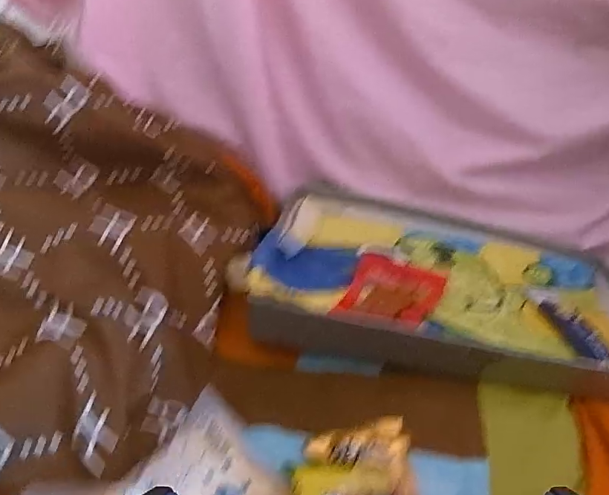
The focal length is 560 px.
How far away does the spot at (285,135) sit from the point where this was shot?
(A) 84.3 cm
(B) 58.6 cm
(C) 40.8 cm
(B)
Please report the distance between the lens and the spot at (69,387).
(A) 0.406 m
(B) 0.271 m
(B)
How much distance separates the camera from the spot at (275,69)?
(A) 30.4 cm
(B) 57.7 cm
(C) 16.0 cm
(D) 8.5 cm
(B)
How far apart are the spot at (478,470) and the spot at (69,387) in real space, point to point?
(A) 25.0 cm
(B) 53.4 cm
(A)
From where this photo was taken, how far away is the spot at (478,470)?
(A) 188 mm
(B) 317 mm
(B)
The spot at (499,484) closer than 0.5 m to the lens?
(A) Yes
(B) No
(A)
